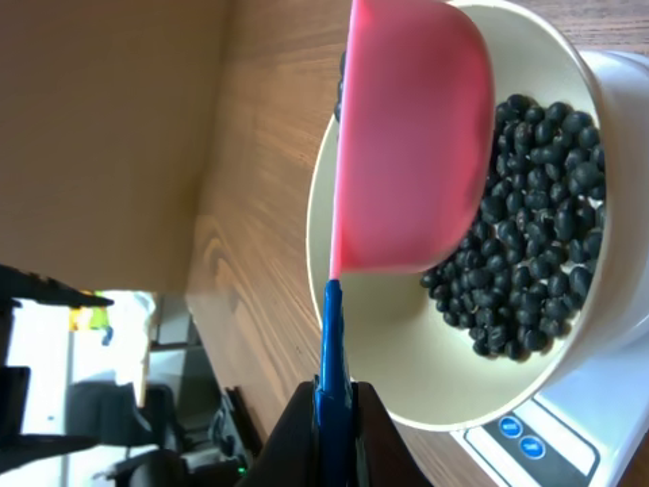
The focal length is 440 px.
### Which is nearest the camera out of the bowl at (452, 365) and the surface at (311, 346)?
The bowl at (452, 365).

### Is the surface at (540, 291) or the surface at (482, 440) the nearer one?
The surface at (540, 291).

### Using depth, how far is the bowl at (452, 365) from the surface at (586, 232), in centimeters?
8.6 cm.

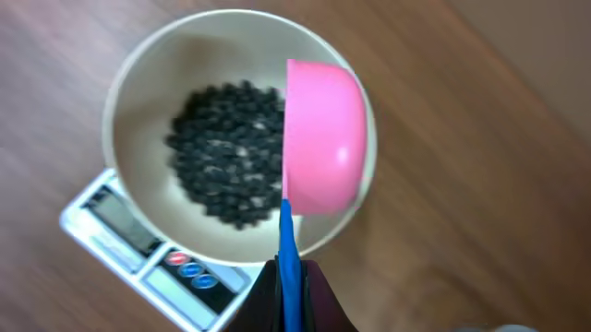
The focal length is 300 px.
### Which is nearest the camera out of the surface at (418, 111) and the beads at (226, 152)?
The beads at (226, 152).

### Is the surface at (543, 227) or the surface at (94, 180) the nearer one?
The surface at (94, 180).

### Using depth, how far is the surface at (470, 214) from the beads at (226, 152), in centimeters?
28.3 cm.

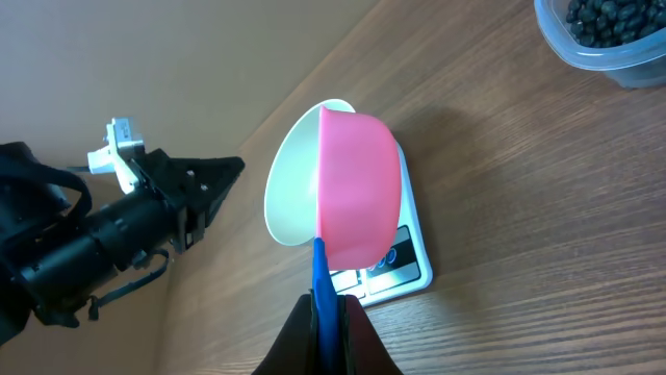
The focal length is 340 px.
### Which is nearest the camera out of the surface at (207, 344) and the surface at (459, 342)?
The surface at (459, 342).

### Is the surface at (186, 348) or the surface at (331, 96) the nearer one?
The surface at (331, 96).

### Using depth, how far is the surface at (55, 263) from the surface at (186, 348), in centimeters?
57.4 cm.

